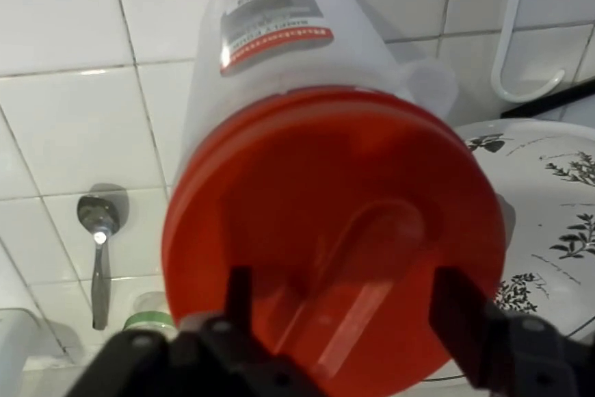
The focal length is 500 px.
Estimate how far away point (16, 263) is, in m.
0.506
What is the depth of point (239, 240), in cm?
15.9
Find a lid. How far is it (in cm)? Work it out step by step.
Position in the image: (336, 197)
Opposite edges: (192, 158), (430, 281)
Apparent span = √((430 - 192)² + (281 - 158)²) = 268 px
True span ≈ 8.9 cm
Distance from the camera = focal length · true span / apparent span = 500 · 8.9 / 268 = 16.6 cm
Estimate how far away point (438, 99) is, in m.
0.175
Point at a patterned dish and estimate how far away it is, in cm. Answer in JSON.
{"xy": [578, 185], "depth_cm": 41.7}
